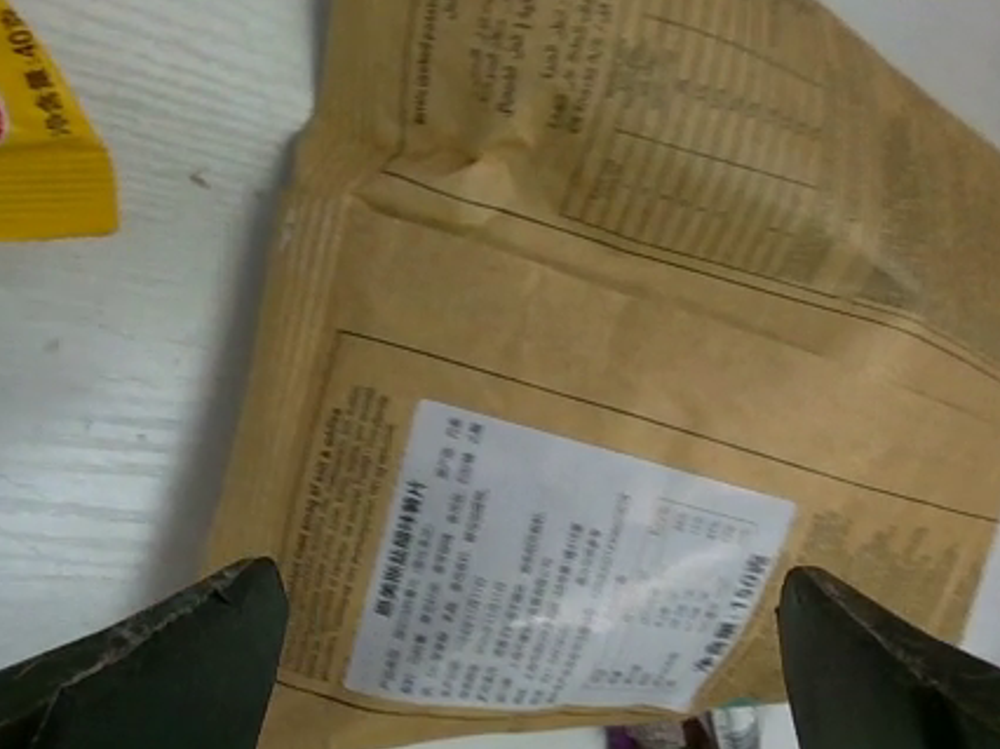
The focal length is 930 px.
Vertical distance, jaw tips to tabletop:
3.5 in.
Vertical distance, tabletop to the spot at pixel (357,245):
1.0 in.
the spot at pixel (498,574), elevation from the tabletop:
2.2 in.
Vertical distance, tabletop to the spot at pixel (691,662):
2.8 in.
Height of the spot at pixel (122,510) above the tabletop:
0.0 in.
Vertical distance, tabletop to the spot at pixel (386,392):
1.5 in.
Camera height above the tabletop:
7.8 in.
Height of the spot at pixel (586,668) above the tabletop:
2.6 in.
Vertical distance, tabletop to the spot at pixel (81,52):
0.0 in.
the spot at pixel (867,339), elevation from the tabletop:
2.9 in.
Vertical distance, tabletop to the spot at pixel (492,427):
2.0 in.
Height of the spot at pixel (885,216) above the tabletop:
2.8 in.
